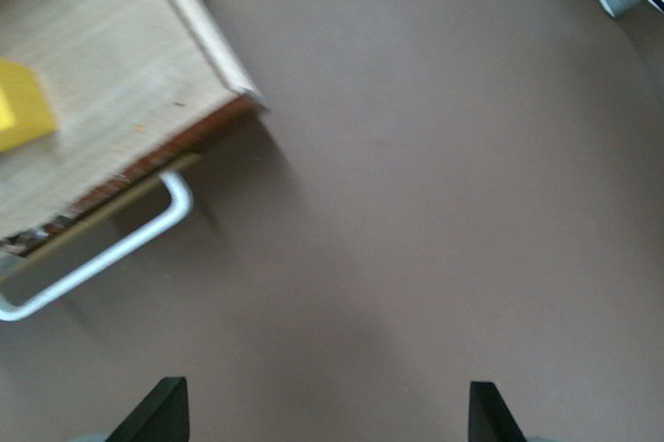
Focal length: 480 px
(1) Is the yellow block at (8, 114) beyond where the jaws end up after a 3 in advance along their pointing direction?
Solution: yes
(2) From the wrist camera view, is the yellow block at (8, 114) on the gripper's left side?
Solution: yes
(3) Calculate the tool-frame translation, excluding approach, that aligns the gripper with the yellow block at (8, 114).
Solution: left: 8.6 in, then up: 4.3 in
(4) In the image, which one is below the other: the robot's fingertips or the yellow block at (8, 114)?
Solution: the robot's fingertips
